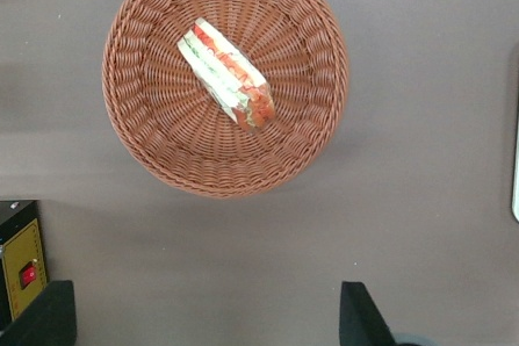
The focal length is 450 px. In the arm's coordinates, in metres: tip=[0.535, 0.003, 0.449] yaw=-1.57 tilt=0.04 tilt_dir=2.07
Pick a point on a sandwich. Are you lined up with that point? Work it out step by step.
Sandwich: pixel (228, 73)
Where the gripper would land: (244, 122)
Gap right in the image ≈ -0.013 m
Gap up in the image ≈ 0.067 m
Image right, in the arm's axes = (cos(yaw), sin(yaw)) = (cos(-1.57), sin(-1.57)) = (0.001, -1.000)
Image up, in the arm's axes = (-sin(yaw), cos(yaw)) = (1.000, 0.001)
Move = gap right * image right + gap up * image up = -0.013 * (0.001, -1.000) + 0.067 * (1.000, 0.001) = (0.067, 0.013) m
New position = tip + move = (0.535, 0.003) + (0.067, 0.013) = (0.602, 0.016) m
Distance to move = sqrt(0.067^2 + 0.013^2) = 0.068 m
Lined up (within 0.02 m)? 0.068 >= 0.02, so no
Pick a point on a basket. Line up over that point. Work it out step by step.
Basket: pixel (138, 128)
Where the gripper would land: (244, 122)
Gap right in the image ≈ -0.132 m
Gap up in the image ≈ -0.002 m
Image right, in the arm's axes = (cos(yaw), sin(yaw)) = (cos(-1.57), sin(-1.57)) = (0.001, -1.000)
Image up, in the arm's axes = (-sin(yaw), cos(yaw)) = (1.000, 0.001)
Move = gap right * image right + gap up * image up = -0.132 * (0.001, -1.000) + (-0.002) * (1.000, 0.001) = (-0.002, 0.132) m
New position = tip + move = (0.535, 0.003) + (-0.002, 0.132) = (0.533, 0.135) m
Distance to move = sqrt((-0.002)^2 + 0.132^2) = 0.132 m
Already lined up (within 0.02 m)? 0.132 >= 0.02, so no
